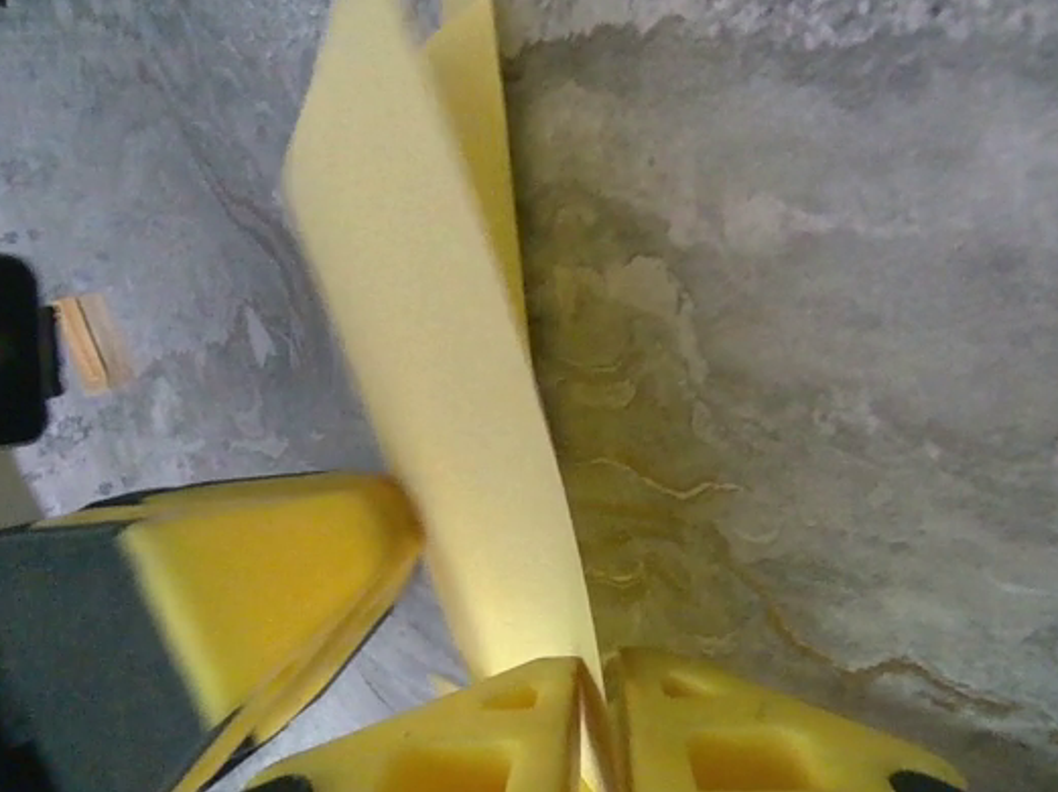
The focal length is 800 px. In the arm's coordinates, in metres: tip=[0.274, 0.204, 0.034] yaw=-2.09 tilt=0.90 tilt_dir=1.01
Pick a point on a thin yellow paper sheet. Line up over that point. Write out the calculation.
Thin yellow paper sheet: at (388, 208)
Spot straight below the gripper: (717, 619)
Offset right in the picture ≈ -0.069 m
Offset up in the picture ≈ 0.046 m
Picture right, in the arm's axes = (cos(yaw), sin(yaw)) = (cos(-2.09), sin(-2.09)) = (-0.496, -0.868)
Picture up, in the arm's axes = (-sin(yaw), cos(yaw)) = (0.868, -0.496)
Move = offset right * picture right + offset up * picture up = -0.069 * (-0.496, -0.868) + 0.046 * (0.868, -0.496) = (0.074, 0.037) m
Goal = tip + move = (0.274, 0.204) + (0.074, 0.037) = (0.348, 0.241) m
Length of the move = sqrt(0.074^2 + 0.037^2) = 0.083 m
Already lined up (within 0.02 m)? 0.083 >= 0.02, so no
